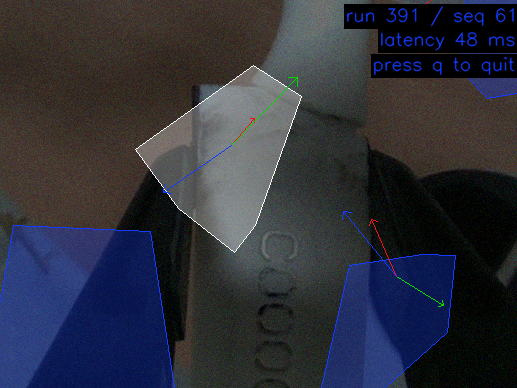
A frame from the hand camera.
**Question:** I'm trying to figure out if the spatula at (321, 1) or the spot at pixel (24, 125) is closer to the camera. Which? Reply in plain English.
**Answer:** Looking at the spatula at (321, 1) and the spot at pixel (24, 125), the camera sits closer to the spatula at (321, 1).

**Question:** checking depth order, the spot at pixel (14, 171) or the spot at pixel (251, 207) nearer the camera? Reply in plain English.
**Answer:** The nearer to the camera, of the spot at pixel (14, 171) and the spot at pixel (251, 207), is the spot at pixel (251, 207).

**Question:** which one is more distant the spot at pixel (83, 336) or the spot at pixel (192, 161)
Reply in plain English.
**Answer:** Between the spot at pixel (83, 336) and the spot at pixel (192, 161), the object deeper in the scene is the spot at pixel (192, 161).

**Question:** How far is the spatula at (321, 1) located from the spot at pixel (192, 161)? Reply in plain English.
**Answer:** The Euclidean distance from the spatula at (321, 1) to the spot at pixel (192, 161) measures 5.0 cm.

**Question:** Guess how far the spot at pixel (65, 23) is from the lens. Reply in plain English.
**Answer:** From where the picture was taken, the spot at pixel (65, 23) is about 75.6 cm away.

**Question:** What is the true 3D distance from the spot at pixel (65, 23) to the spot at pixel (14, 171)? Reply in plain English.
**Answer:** The vector from the spot at pixel (65, 23) to the spot at pixel (14, 171) has a length of 31.2 cm.

